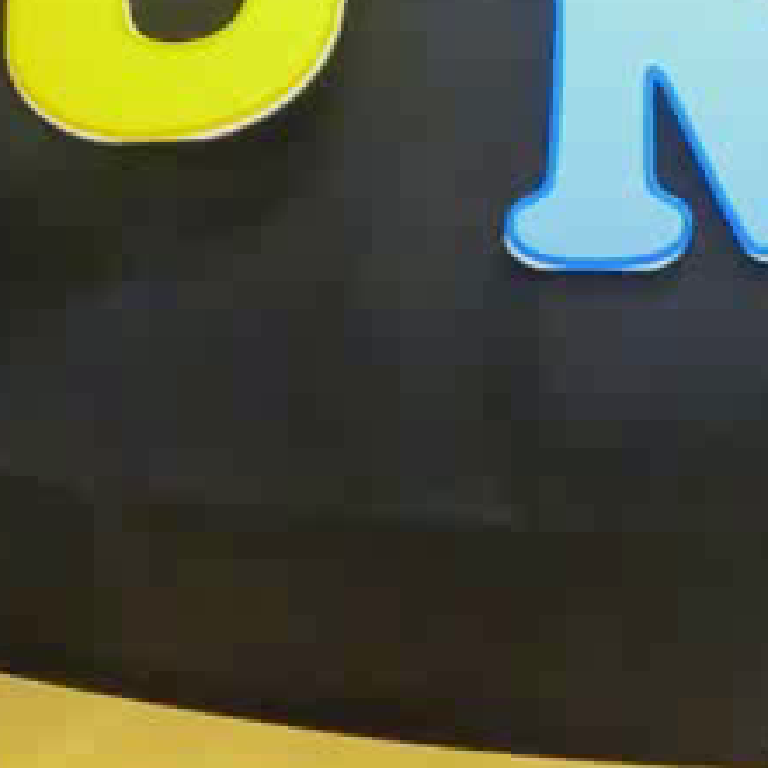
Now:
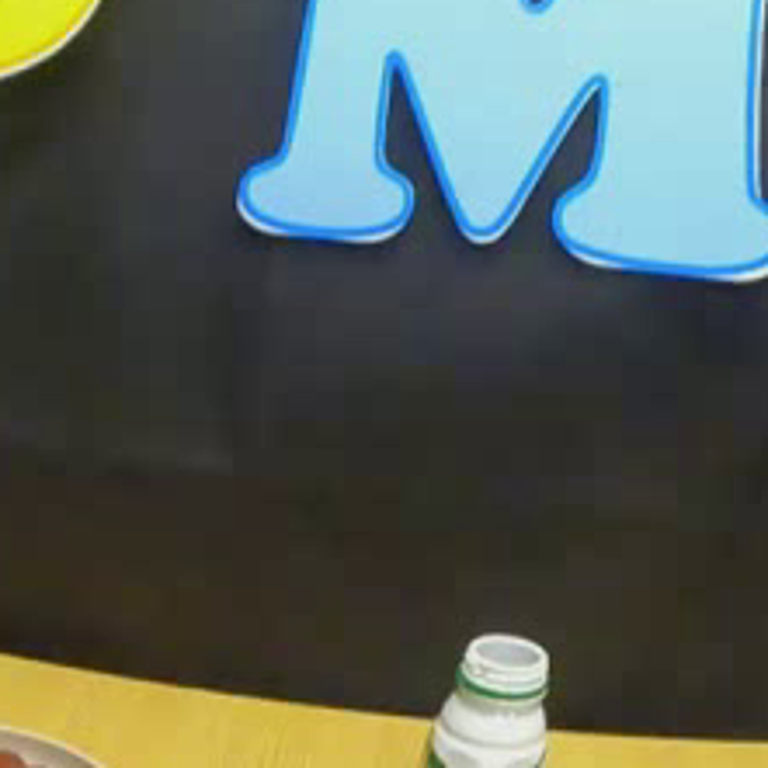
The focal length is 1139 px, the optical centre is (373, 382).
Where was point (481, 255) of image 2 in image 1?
[767, 274]
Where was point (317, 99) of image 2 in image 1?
[578, 122]
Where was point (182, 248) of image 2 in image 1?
[451, 291]
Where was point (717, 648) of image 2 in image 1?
out of view
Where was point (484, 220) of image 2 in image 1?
out of view
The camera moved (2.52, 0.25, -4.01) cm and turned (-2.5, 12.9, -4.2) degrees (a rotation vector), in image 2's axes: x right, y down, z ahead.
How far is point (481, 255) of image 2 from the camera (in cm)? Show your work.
In image 1: (767, 274)
Lens distortion: too large to triangulate
Depth by eye ~ 74.9 cm
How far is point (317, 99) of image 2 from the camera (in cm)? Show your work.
In image 1: (578, 122)
Lens distortion: too large to triangulate
Depth by eye ~ 74.1 cm
